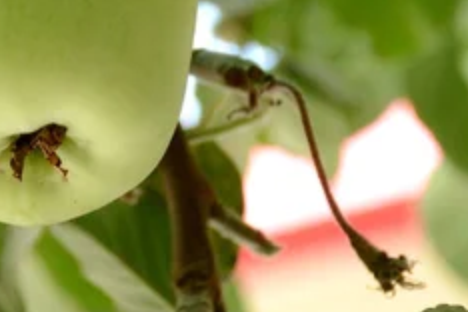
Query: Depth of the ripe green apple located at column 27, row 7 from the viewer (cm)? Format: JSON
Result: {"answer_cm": 34}
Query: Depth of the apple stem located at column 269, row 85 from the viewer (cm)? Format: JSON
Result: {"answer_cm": 42}
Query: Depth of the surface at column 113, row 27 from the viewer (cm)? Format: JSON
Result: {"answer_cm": 34}
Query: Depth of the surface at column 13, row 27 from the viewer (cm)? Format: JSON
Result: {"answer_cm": 34}
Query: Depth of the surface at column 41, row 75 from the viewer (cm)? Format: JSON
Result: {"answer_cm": 34}
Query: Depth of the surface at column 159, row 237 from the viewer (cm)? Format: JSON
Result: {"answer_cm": 48}
